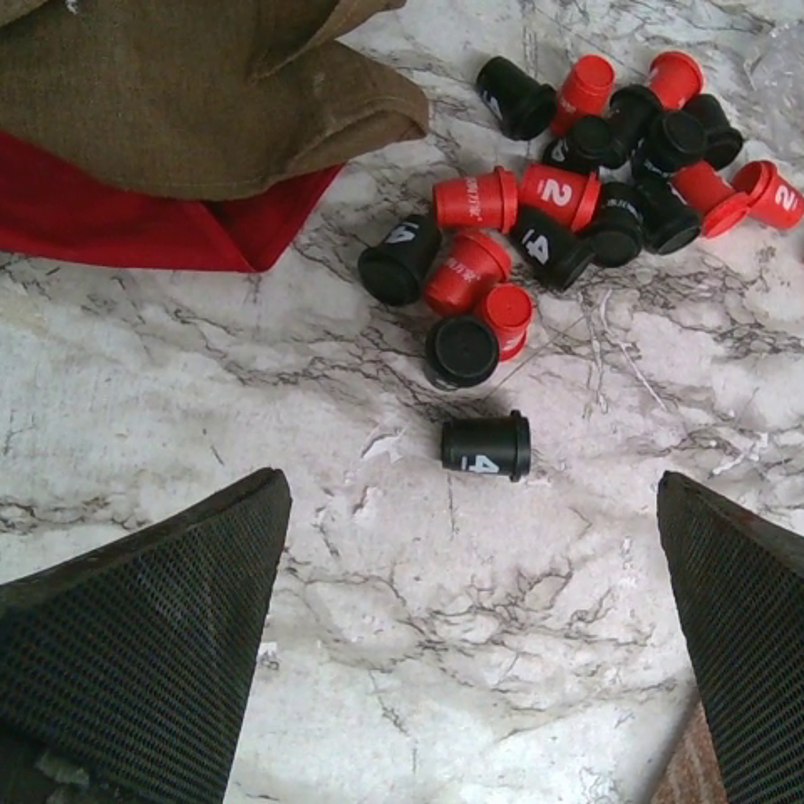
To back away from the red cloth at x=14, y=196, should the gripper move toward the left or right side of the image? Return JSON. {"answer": "right"}
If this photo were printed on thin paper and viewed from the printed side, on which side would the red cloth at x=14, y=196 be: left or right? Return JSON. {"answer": "left"}
